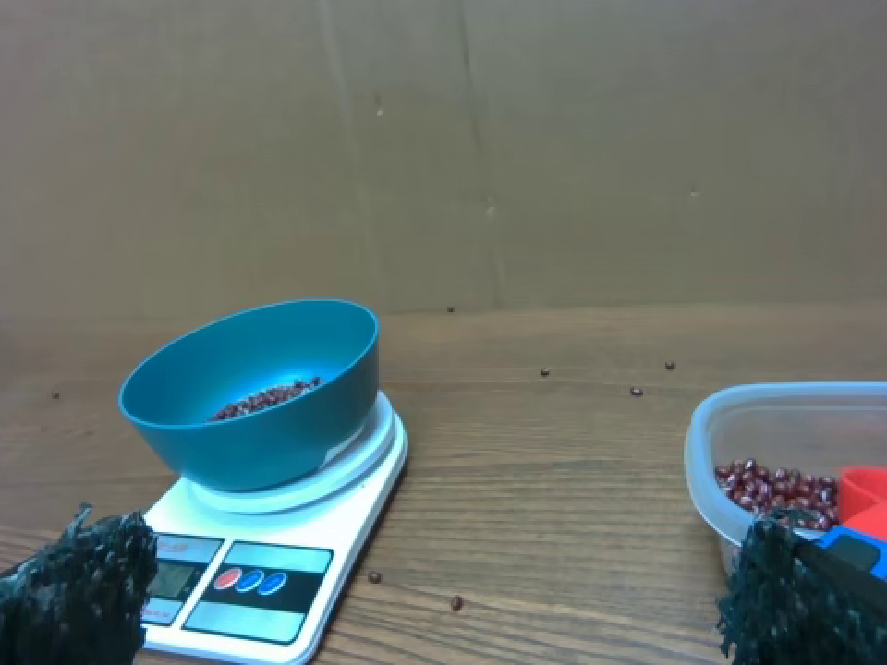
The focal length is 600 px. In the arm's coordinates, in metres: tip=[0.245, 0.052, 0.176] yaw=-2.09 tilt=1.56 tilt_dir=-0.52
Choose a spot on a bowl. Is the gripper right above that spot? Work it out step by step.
Bowl: at (233, 444)
Where the gripper would land: below the image
Offset right in the image ≈ -0.137 m
Offset up in the image ≈ 0.198 m
Image right, in the arm's axes = (cos(yaw), sin(yaw)) = (cos(-2.09), sin(-2.09)) = (-0.496, -0.868)
Image up, in the arm's axes = (-sin(yaw), cos(yaw)) = (0.868, -0.496)
Move = offset right · image right + offset up · image up = -0.137 · (-0.496, -0.868) + 0.198 · (0.868, -0.496) = (0.240, 0.021) m
Goal = tip + move = (0.245, 0.052) + (0.240, 0.021) = (0.485, 0.073) m
Distance to move = √(0.240² + 0.021²) = 0.241 m
Lined up (within 0.02 m)? 0.241 ≥ 0.02, so no
